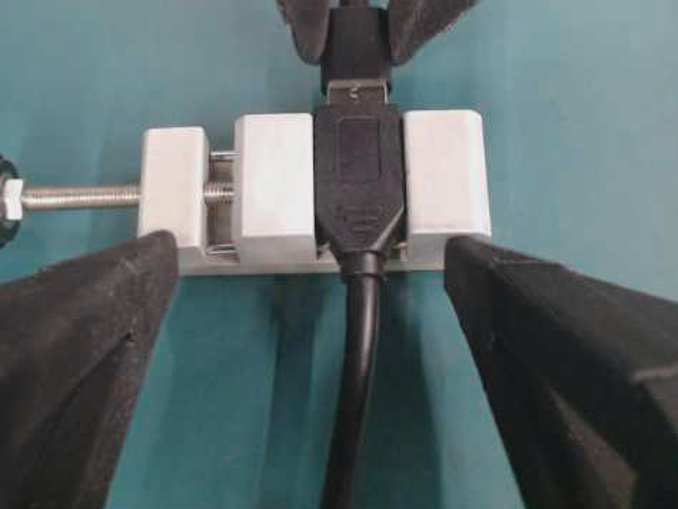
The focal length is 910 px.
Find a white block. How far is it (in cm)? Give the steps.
Pixel: (272, 170)
Endpoints: (273, 115), (273, 265)
Span in the image = 265 - 115 = 150 px
Real span: about 2.8 cm
Distance from the camera = focal length * real span / span in the image = 910 * 2.8 / 150 = 17.0 cm
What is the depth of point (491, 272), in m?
0.142
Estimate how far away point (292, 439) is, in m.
0.173
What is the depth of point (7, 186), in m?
0.177
